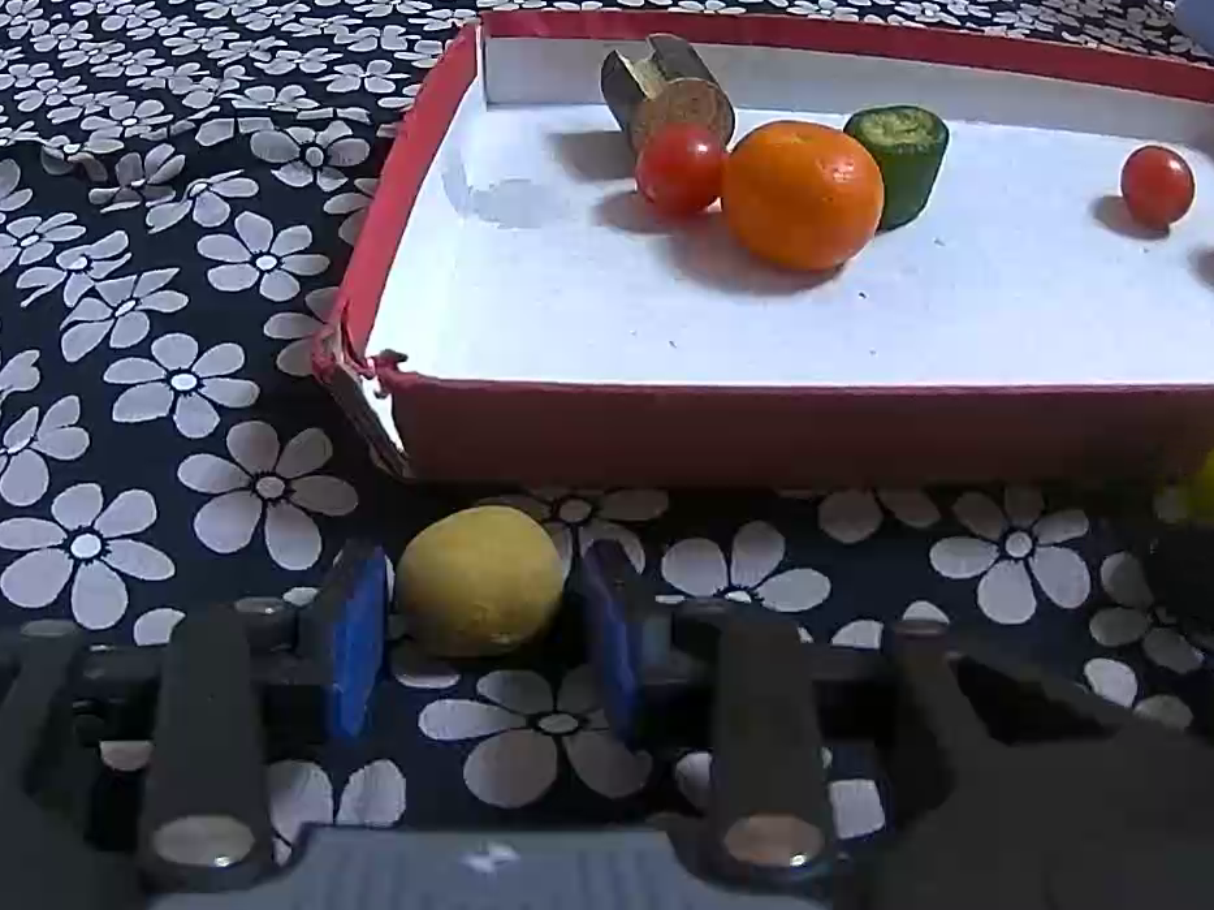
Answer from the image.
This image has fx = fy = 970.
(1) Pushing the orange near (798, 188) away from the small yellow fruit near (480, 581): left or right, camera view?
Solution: Right.
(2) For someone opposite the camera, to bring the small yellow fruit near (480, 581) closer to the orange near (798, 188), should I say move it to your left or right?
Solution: Left.
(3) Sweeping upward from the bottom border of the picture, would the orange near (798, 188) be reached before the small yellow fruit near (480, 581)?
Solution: No.
